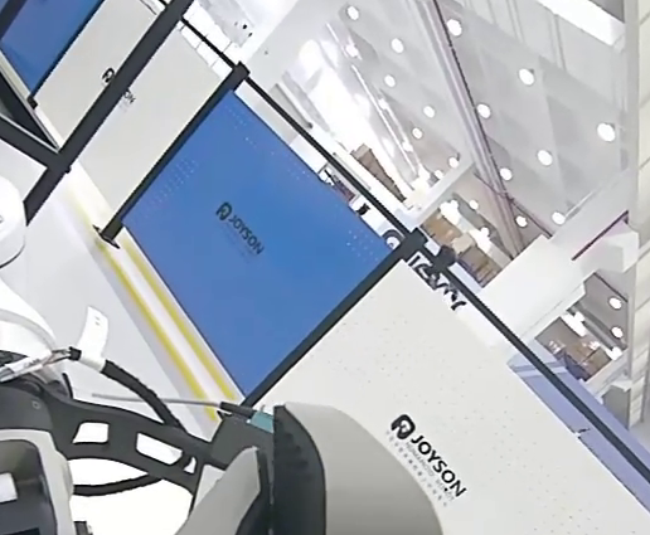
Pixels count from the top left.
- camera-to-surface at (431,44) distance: 455 centimetres
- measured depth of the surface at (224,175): 208 centimetres
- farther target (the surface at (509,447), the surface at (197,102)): the surface at (197,102)
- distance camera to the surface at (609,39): 329 centimetres
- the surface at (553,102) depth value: 415 centimetres
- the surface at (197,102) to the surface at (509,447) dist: 153 centimetres
